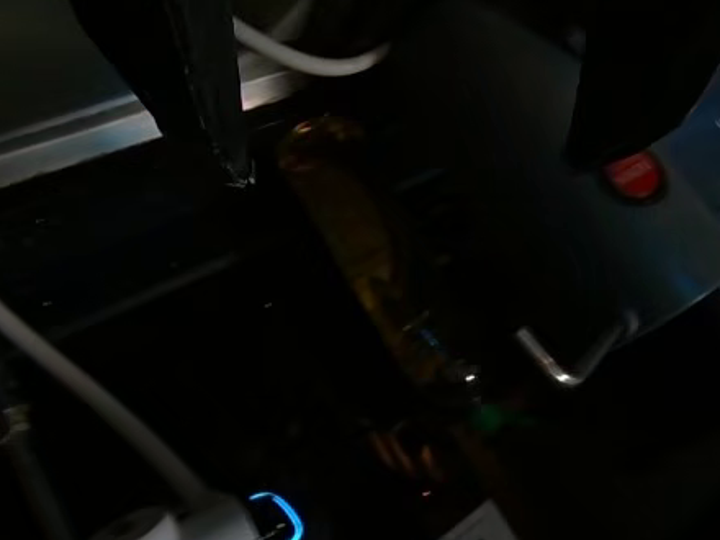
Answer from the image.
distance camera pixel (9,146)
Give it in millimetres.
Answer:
367 mm
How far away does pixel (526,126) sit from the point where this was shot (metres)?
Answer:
0.398 m
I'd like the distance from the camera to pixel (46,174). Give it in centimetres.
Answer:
39.3 cm
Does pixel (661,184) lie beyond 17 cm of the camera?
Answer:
yes
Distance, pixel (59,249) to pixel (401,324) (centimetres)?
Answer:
24.7 cm
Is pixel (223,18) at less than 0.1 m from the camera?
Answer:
yes
